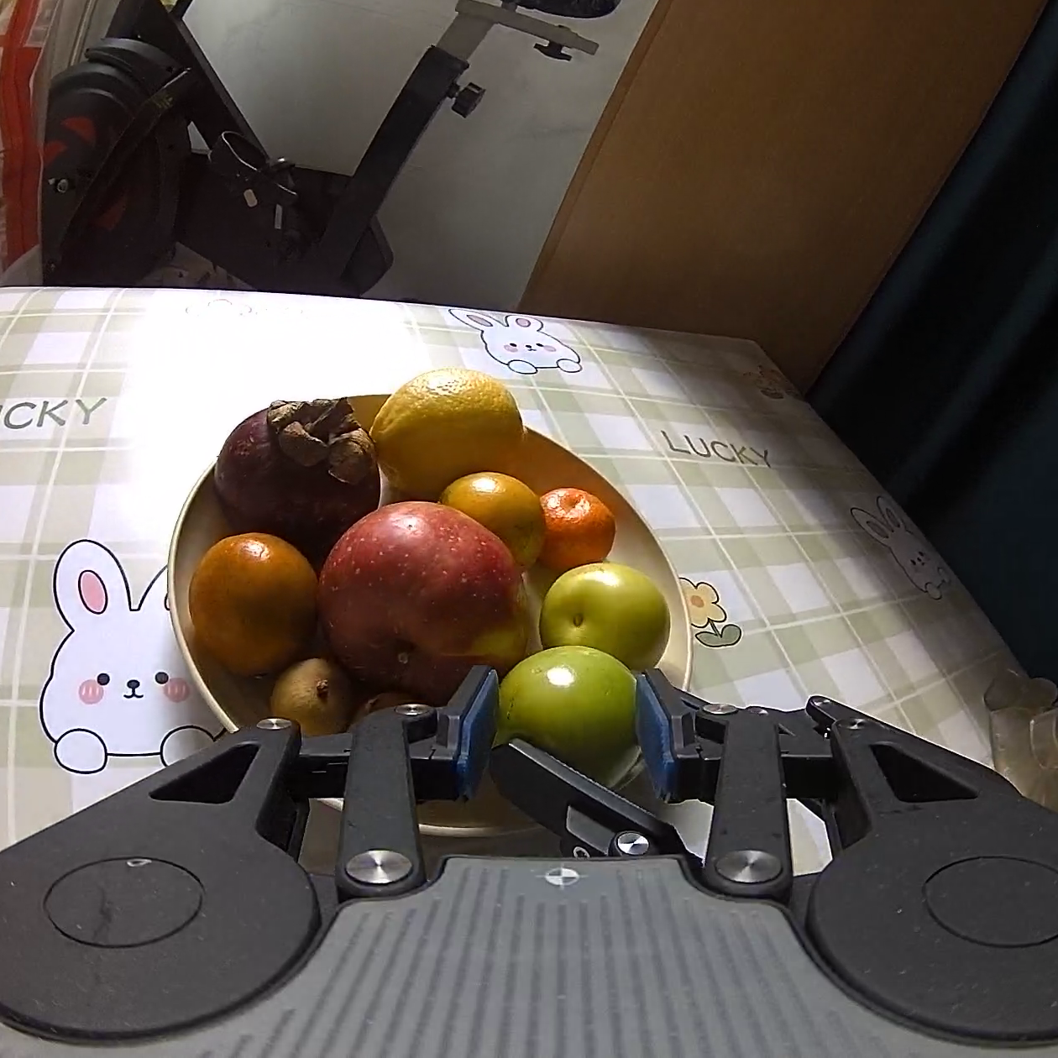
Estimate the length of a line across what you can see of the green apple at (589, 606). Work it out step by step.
Actual size: about 4.5 cm
Opposite edges: (545, 595), (669, 628)
Size in the image = sqrt((669 - 545)^2 + (628 - 595)^2) = 128 px
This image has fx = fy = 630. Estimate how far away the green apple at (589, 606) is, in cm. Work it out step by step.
Distance = focal length * actual size / size in the image = 630 * 4.5 / 128 = 22.1 cm
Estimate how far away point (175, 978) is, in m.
0.038
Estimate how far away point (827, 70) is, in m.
0.406
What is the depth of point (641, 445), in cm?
37.6
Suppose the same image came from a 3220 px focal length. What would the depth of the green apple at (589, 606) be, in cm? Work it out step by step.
Distance = focal length * actual size / size in the image = 3220 * 4.5 / 128 = 113.2 cm
